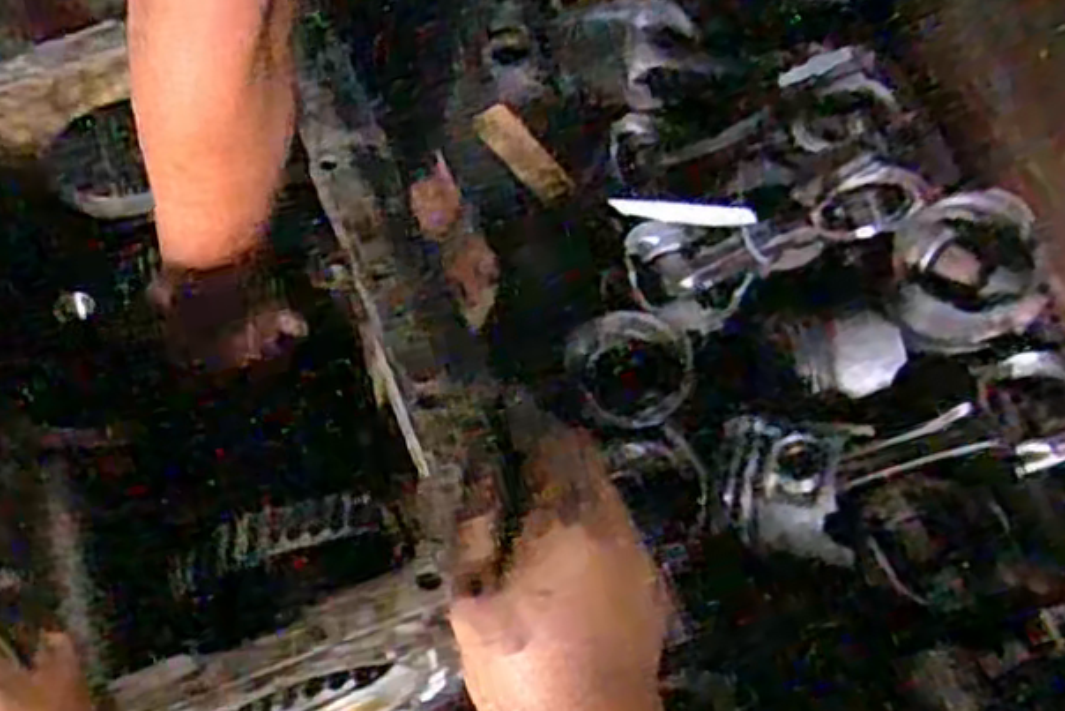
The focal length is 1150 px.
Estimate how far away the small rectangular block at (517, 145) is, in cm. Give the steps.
Opposite edges: (483, 110), (562, 197)
Actual span ≈ 10.3 cm
Span in pixels = √((562 - 483)² + (197 - 110)²) = 118 px
Depth = focal length × actual span / span in pixels = 1150 × 10.3 / 118 = 100.4 cm
